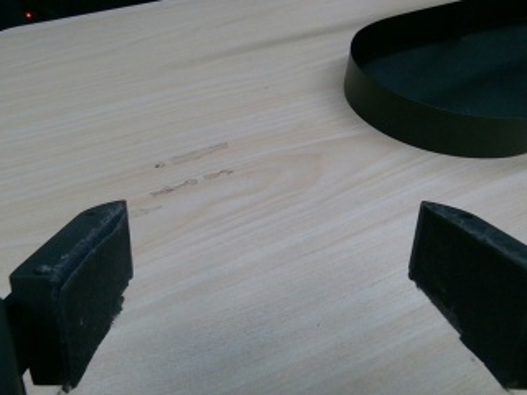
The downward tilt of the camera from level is 48°.
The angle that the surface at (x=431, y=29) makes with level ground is 81°.
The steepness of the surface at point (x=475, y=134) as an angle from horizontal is 84°.
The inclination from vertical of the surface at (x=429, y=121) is 6°.
